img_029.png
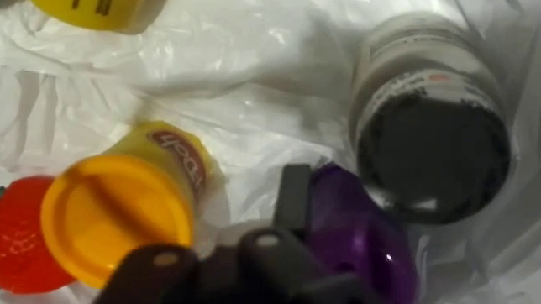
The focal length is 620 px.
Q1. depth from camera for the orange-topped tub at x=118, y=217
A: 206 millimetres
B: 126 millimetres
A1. A

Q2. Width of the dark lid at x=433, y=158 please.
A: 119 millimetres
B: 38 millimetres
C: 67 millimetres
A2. B

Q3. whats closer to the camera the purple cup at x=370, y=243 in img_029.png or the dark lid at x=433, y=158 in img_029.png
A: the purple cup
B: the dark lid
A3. B

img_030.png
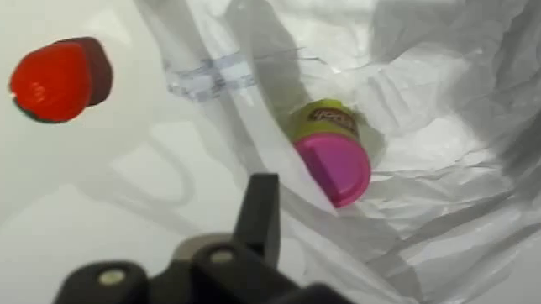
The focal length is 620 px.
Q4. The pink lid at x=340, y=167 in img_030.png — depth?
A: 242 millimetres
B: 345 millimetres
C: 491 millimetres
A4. B

